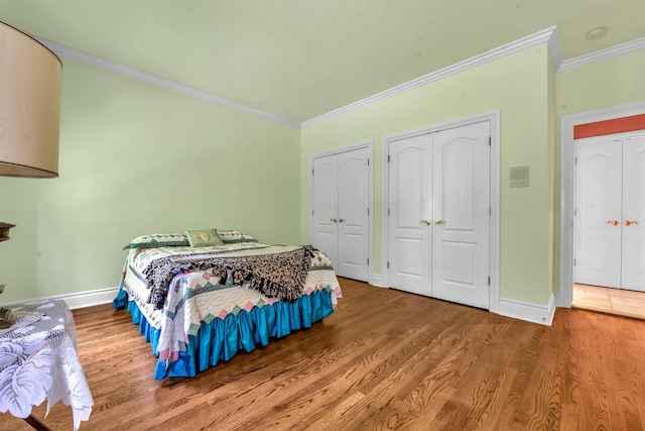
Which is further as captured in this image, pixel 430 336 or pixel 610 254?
pixel 610 254

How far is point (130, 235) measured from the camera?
3.27 meters

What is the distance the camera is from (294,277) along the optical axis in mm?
2324

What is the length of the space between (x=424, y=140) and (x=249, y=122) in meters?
2.72

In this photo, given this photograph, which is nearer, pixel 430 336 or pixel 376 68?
pixel 430 336

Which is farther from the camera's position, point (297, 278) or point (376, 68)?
point (376, 68)

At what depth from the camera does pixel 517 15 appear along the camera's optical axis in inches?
92.4

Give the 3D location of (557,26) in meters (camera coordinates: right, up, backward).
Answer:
(2.17, 1.73, -2.49)

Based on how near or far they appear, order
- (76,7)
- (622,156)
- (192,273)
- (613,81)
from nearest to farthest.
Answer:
(192,273), (76,7), (613,81), (622,156)

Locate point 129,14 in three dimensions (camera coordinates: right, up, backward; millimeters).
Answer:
(-1687, 1753, -2365)

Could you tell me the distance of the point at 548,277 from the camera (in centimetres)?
265

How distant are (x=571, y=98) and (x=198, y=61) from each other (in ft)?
13.7

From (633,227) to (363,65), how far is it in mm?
4282

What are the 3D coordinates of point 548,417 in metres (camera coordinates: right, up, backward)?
(1.17, -1.04, -1.40)

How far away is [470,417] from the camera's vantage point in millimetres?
1399

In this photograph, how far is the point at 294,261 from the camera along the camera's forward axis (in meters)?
2.42

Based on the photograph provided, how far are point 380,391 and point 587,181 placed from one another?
464 centimetres

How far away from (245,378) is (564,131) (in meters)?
3.95

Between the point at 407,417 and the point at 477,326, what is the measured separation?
4.92 feet

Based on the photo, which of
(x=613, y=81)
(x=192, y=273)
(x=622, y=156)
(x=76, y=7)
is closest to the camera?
(x=192, y=273)

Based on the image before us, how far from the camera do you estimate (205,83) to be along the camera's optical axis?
3.56 meters

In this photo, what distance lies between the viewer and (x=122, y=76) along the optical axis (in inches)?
126

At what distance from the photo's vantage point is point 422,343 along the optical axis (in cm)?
219
